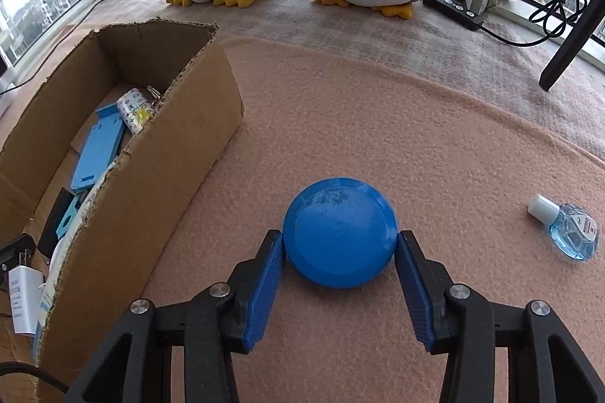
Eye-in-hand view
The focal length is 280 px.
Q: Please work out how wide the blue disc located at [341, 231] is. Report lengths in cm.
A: 4.9
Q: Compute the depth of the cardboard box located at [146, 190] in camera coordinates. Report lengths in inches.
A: 3.9
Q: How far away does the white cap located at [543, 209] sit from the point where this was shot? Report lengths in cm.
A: 13.0
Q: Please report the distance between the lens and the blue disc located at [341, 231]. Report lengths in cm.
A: 11.5
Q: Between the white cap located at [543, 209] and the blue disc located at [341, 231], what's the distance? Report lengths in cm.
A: 11.8
